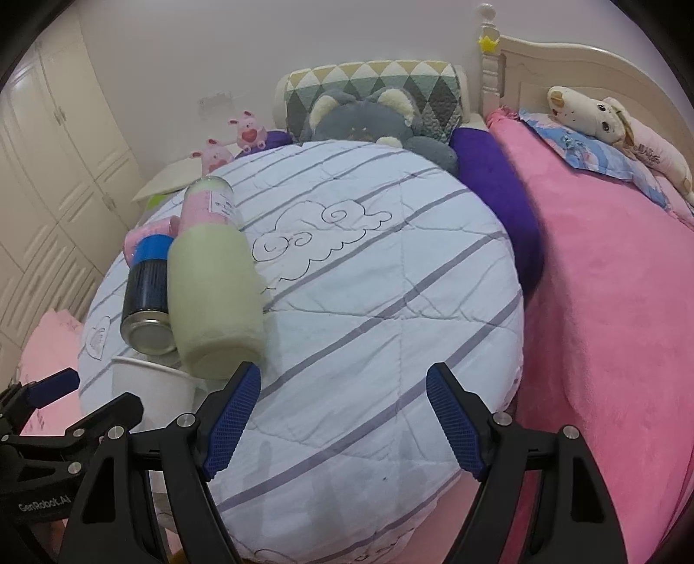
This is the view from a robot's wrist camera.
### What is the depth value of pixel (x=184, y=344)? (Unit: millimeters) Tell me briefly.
Pixel (x=184, y=344) sits about 143 mm away.

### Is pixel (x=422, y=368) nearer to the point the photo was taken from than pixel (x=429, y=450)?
nope

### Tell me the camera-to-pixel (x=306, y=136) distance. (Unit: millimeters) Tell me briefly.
About 825 mm from the camera.

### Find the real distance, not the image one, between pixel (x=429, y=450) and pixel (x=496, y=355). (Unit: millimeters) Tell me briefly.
Somewhere around 80 mm.

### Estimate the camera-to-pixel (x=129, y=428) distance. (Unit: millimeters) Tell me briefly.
Depth: 91 mm.

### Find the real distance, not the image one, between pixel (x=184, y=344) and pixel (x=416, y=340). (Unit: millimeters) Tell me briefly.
Straight line: 150 mm.

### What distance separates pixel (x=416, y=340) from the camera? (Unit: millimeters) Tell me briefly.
Estimated at 175 mm.

